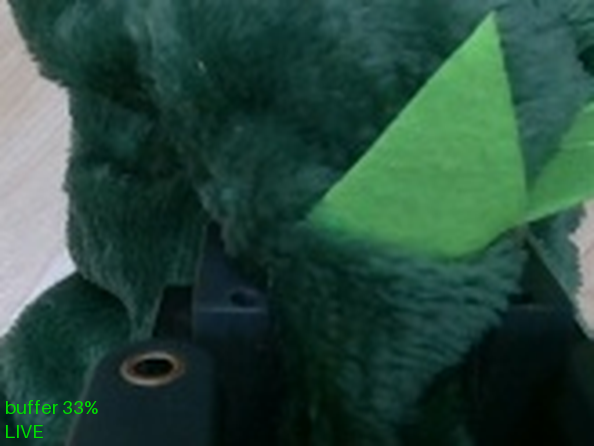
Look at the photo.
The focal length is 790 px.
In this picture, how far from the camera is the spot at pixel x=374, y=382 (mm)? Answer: 76
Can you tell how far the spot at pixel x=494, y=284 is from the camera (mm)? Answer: 76
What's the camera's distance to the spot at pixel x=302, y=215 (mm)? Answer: 78
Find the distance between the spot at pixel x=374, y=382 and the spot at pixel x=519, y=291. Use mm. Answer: 17
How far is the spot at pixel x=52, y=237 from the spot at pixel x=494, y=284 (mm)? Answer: 172
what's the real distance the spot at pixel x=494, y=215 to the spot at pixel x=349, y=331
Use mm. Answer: 18
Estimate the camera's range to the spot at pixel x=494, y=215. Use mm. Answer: 77
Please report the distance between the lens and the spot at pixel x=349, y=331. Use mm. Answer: 76
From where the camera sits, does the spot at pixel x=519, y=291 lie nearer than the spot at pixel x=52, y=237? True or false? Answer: true
